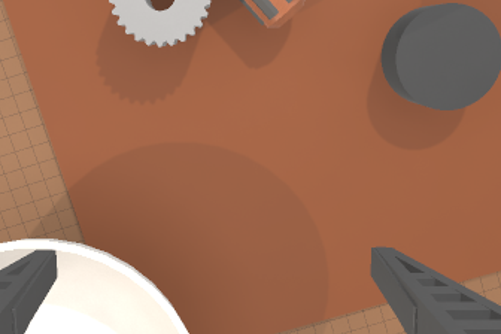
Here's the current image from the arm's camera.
To point right at the cap, I need to shift 9 centimeters to the right and 5 centimeters up.
In the left-right direction, the bowl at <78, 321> is displaced from the claw by 6 centimeters to the left.
The remaining forward travel before the fingers are even with the cap is 7 centimeters.
To land the fingertips on the surface at <60, 82>, translate the gripper 7 centimeters to the left, 4 centimeters up and 9 centimeters forward.
From the end effector fingertips to the surface at <310, 9> it is 12 centimeters.
In tool coordinates, the vertical delta from the gripper's pointing axis to the bowl is 7 centimeters down.
Looking down the gripper's axis, the fingertips are behind the bowl by 8 centimeters.
